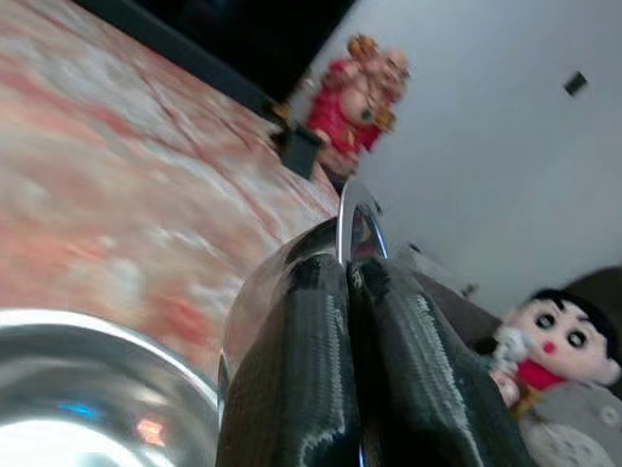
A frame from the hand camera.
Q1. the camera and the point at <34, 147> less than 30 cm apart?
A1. no

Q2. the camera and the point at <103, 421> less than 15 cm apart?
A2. no

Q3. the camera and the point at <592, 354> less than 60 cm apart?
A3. no

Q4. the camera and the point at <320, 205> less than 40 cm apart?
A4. no

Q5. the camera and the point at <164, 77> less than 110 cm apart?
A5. yes

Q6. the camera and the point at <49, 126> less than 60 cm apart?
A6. yes

